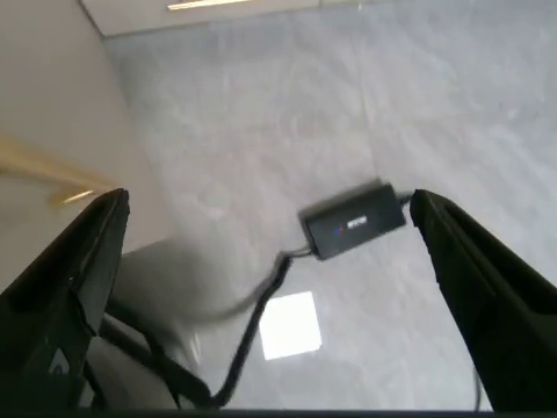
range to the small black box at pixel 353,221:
79.1cm
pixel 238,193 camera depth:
80.2cm
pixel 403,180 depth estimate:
86.5cm
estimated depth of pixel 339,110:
85.1cm
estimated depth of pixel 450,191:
88.8cm
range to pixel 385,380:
84.1cm
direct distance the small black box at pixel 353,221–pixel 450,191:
26.2cm
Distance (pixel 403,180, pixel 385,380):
43.5cm
